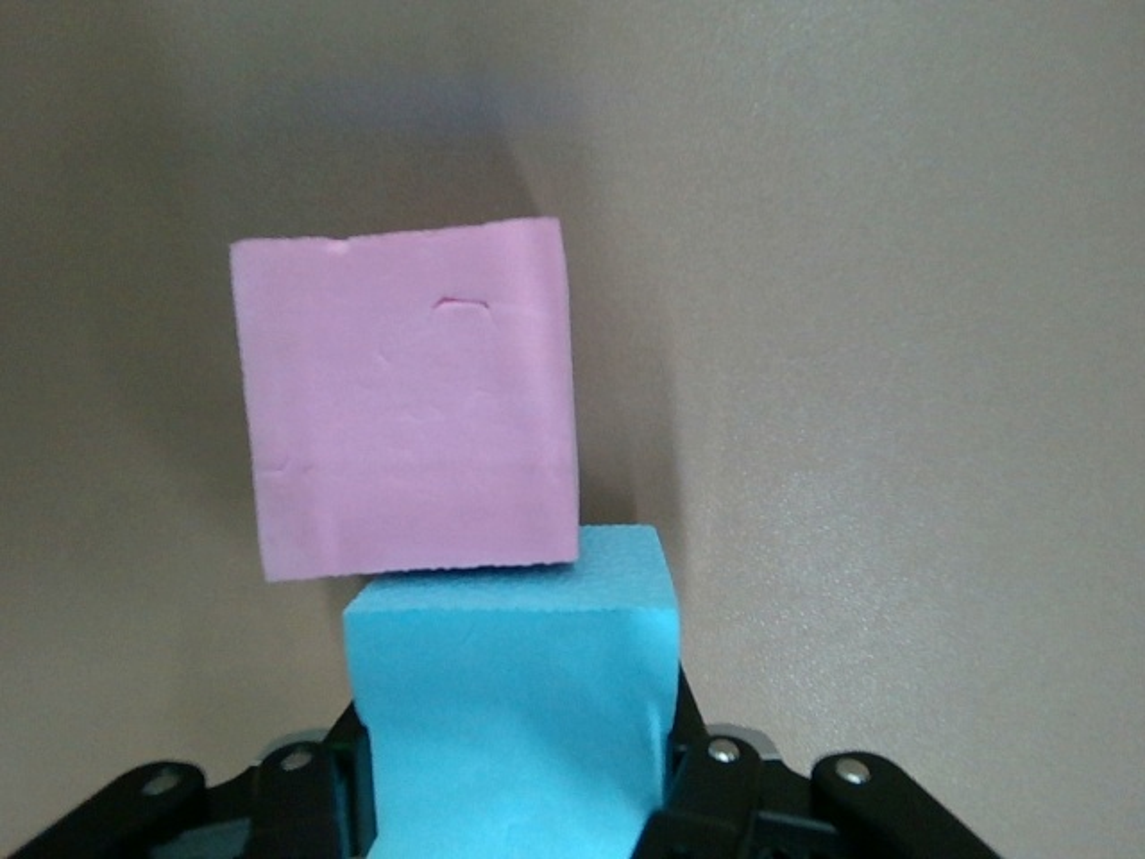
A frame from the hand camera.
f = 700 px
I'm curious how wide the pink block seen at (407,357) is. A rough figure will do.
Approximately 0.06 m.
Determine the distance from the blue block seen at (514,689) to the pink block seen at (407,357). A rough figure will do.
~0.06 m
